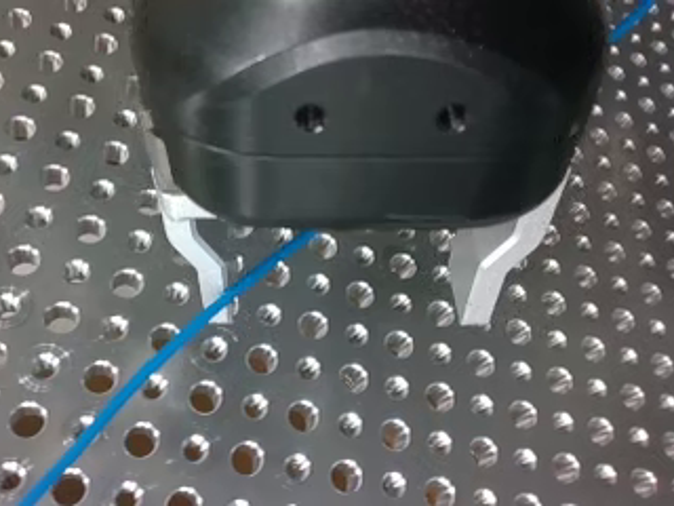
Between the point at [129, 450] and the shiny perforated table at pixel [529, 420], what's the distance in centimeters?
~12.2cm
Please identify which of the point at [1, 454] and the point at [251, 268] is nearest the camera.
The point at [1, 454]
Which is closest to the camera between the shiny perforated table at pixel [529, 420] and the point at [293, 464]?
The point at [293, 464]
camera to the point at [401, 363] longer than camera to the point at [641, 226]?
No
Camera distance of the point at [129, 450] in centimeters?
~16.3cm
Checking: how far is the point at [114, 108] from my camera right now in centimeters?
~20.6cm
